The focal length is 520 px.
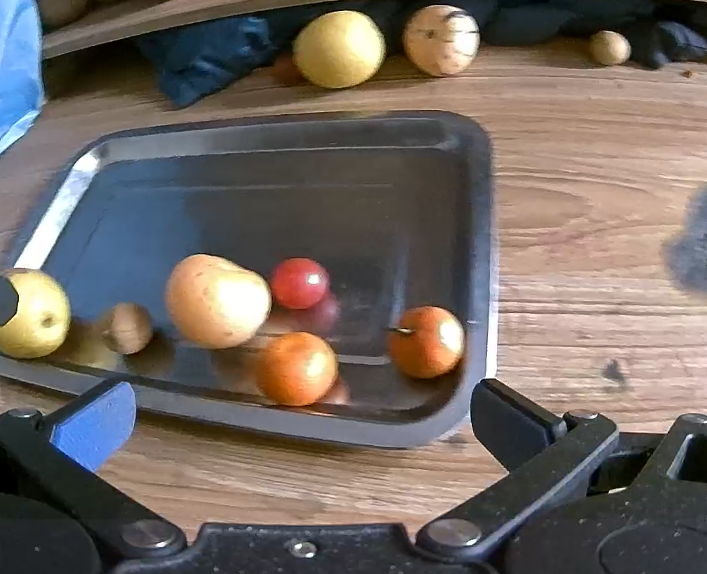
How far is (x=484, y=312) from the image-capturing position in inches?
8.73

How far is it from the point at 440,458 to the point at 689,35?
0.343 m

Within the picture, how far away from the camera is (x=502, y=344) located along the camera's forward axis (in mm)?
225

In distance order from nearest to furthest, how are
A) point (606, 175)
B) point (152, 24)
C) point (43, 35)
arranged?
point (606, 175) → point (152, 24) → point (43, 35)

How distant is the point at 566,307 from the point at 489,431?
0.428 feet

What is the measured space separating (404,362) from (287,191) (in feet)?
0.461

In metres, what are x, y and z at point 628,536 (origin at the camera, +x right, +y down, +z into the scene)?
(0.035, 0.031, 0.054)

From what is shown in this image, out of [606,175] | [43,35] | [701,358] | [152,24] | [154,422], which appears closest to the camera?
[701,358]

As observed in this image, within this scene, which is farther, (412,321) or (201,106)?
(201,106)

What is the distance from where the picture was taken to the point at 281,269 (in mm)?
248

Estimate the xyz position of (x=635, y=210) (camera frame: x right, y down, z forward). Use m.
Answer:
(0.154, -0.039, 0.251)

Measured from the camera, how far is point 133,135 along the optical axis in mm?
349

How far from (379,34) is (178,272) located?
0.718ft

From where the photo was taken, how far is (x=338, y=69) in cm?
32.9

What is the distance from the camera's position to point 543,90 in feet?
1.049

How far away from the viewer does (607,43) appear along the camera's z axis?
1.021 feet

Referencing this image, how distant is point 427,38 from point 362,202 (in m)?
0.133

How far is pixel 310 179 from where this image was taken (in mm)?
307

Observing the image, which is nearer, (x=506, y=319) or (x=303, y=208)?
(x=506, y=319)

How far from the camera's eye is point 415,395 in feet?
0.716

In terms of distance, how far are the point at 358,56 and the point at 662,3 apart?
0.780 feet

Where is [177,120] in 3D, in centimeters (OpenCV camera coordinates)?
(-13.9, -13.2, 38.0)

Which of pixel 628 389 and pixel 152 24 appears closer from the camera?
pixel 628 389
